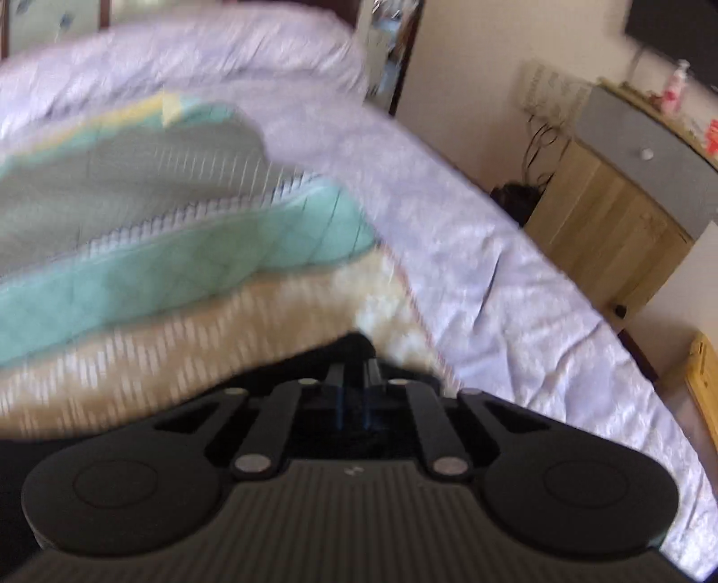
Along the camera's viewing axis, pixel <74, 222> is 20 centimeters out.
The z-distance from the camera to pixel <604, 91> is 50 centimeters.
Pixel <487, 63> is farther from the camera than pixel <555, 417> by 97 centimeters.
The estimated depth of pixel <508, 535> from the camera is 4 centimeters.
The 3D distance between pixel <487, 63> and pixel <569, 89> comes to 42 centimeters.
